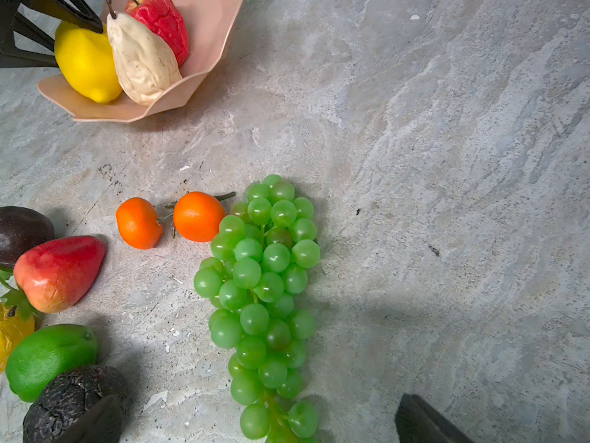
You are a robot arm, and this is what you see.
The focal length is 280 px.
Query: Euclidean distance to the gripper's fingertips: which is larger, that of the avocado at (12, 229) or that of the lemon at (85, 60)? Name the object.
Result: The lemon.
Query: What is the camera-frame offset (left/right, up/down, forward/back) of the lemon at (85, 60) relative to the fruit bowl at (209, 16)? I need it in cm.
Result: Left by 12.1 cm; down by 8.0 cm; back by 4.8 cm.
